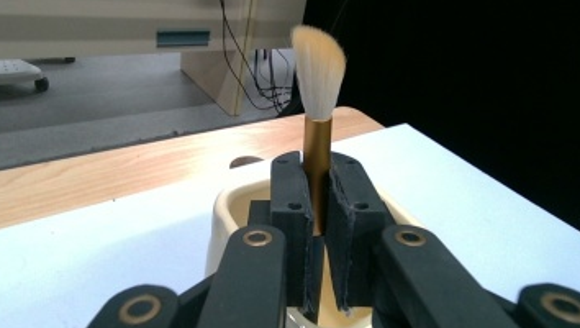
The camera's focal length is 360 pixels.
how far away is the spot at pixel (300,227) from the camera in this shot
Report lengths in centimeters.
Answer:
Roughly 7.9 centimeters
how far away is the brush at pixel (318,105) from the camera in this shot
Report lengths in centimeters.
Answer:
Roughly 9.5 centimeters
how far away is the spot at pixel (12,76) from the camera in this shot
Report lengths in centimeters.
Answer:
Roughly 136.5 centimeters
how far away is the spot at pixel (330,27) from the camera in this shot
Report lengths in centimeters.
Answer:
Roughly 130.7 centimeters
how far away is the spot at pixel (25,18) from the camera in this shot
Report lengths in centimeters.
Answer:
Roughly 101.7 centimeters
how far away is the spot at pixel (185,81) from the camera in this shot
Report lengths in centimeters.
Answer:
Roughly 187.1 centimeters
